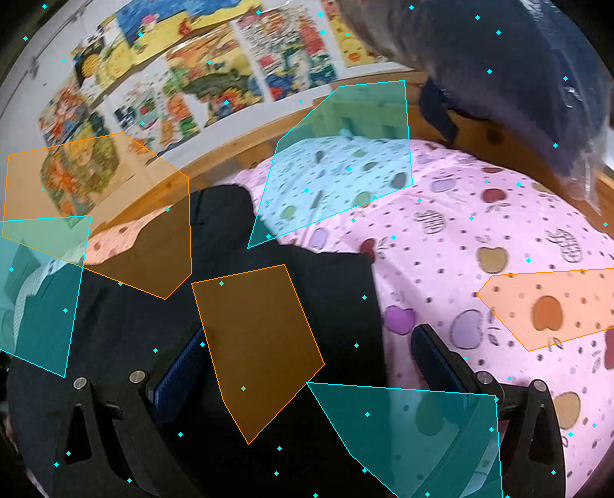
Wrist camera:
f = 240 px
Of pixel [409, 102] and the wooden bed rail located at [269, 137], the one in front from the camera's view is pixel [409, 102].
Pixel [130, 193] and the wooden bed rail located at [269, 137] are 24 inches apart.
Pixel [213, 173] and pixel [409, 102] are 27 inches apart.
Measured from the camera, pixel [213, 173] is 31 inches away.
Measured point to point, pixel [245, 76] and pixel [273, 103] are 6 inches apart.
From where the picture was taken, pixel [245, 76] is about 26 inches away.
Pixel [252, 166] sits 31 inches from the camera.
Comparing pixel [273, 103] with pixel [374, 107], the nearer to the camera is pixel [374, 107].
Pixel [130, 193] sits 31 inches from the camera.
